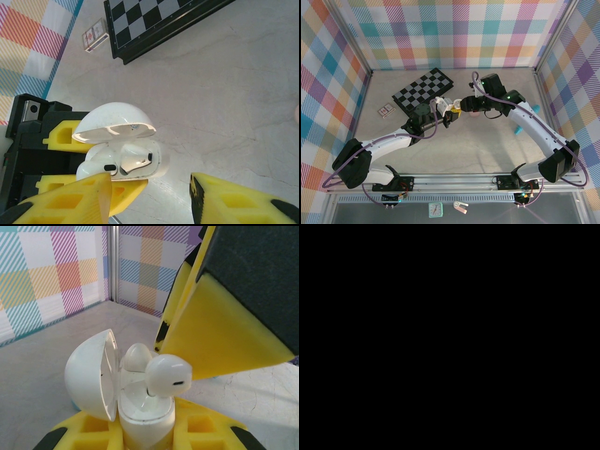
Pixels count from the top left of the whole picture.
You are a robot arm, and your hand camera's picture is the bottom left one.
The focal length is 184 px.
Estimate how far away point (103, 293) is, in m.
0.796
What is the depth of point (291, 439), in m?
0.331
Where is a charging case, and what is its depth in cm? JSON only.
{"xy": [91, 375], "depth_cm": 5.6}
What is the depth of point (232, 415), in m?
0.362
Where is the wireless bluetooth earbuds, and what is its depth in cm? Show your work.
Pixel: (137, 357)
Edges: (130, 371), (144, 345)
Apparent span = sqrt((144 - 130)**2 + (371 - 345)**2) = 30 px
Actual span ~ 1.3 cm
Distance from the camera = focal length * actual span / apparent span = 184 * 1.3 / 30 = 8.0 cm
